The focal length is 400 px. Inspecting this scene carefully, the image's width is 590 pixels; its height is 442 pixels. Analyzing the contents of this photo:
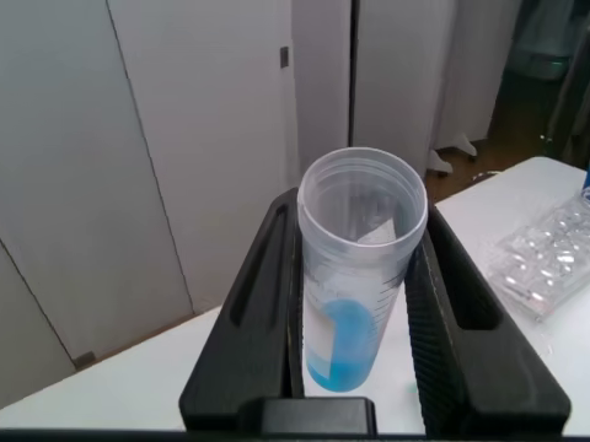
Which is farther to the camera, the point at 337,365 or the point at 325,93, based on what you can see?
the point at 325,93

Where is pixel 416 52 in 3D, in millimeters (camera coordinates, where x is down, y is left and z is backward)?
(-683, -490, -1578)

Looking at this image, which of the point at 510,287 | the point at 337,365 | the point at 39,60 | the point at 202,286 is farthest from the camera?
the point at 202,286

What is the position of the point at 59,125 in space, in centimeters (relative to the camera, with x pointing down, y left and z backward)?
(-22.4, 55.2, -94.9)

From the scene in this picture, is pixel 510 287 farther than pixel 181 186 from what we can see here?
No

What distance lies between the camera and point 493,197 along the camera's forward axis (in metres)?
0.680

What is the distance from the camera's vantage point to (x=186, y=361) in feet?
1.452

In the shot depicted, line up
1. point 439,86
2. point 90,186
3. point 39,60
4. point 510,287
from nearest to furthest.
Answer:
point 510,287 < point 39,60 < point 90,186 < point 439,86

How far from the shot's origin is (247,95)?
94.9 centimetres

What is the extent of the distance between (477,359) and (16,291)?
124.4 centimetres

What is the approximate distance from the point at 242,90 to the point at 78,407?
2.427 ft

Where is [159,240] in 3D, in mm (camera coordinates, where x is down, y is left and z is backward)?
(58, 414, -1233)

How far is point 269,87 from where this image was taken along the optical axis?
0.924m

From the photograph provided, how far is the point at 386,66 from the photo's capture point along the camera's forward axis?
157.7 centimetres

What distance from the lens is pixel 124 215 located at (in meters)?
1.135

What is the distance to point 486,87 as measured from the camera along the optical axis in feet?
7.137

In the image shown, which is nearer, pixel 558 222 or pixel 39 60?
pixel 558 222

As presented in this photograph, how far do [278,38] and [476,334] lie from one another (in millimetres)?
897

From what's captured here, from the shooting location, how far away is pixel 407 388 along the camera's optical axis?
0.400m

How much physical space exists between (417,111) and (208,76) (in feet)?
3.609

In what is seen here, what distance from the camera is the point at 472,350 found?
0.236 feet

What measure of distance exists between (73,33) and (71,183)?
353mm

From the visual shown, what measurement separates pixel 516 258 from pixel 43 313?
1189mm
